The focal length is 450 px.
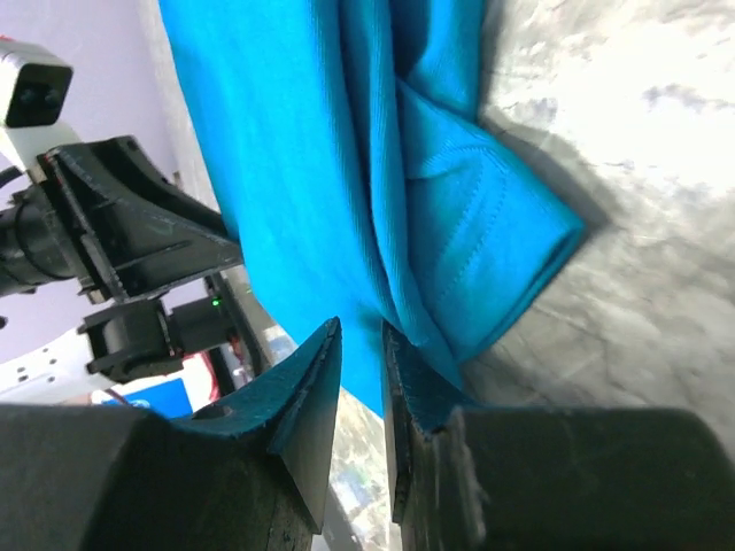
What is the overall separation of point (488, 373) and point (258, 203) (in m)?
0.13

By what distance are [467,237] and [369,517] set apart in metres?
0.24

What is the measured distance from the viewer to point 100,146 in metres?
0.29

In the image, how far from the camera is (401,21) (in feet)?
0.31

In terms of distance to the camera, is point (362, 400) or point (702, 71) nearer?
point (702, 71)

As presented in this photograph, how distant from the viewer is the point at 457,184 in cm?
10.1

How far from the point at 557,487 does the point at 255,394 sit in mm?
65

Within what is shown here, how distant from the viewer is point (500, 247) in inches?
3.87

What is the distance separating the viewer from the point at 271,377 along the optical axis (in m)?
0.10

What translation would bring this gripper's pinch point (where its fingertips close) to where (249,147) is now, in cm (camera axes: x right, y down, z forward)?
(-4.8, -7.1, 3.8)

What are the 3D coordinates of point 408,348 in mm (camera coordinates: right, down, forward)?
(8, 19, 114)

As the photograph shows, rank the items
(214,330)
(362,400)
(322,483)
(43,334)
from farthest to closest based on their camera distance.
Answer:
1. (43,334)
2. (214,330)
3. (362,400)
4. (322,483)

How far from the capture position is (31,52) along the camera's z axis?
0.861 feet

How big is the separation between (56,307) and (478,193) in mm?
860

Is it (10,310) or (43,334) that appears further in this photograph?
(43,334)

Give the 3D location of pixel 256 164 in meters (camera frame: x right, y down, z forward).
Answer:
(-0.050, -0.045, 0.187)

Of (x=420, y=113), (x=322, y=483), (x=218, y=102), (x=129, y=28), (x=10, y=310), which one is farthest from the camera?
(x=10, y=310)

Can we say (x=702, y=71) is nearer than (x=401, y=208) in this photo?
Yes

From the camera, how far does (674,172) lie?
65 mm

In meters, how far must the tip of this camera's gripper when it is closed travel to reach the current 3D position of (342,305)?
0.02

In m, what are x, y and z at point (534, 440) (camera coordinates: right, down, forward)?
(0.011, 0.012, 0.032)

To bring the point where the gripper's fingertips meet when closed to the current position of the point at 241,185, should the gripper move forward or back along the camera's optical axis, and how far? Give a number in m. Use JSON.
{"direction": "forward", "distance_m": 0.065}

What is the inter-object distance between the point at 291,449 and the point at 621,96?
80 mm

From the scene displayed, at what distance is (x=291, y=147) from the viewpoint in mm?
149

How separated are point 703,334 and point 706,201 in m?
0.02

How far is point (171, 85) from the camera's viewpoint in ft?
1.52

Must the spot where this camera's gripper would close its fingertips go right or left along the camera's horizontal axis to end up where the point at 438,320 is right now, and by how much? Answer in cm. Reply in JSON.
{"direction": "right", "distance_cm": 2.2}
